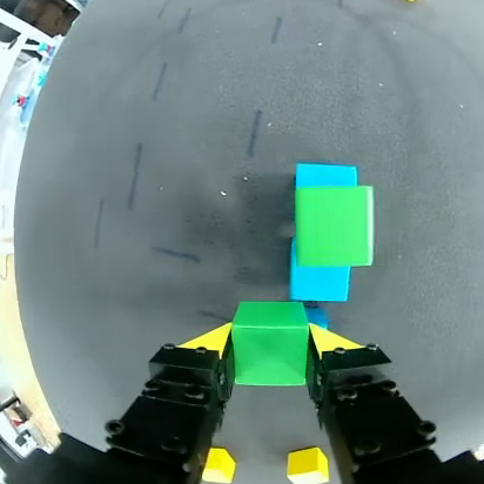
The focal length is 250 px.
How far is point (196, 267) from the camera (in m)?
0.16
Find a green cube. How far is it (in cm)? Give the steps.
Pixel: (333, 215)
Edges: (334, 187), (334, 266)
Size in the image = 266 - 187 = 79 px
True size: about 3.0 cm
Distance from the camera = focal length * true size / size in the image = 250 * 3.0 / 79 = 9.5 cm
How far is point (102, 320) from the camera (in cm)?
17.2
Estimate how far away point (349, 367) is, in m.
0.07
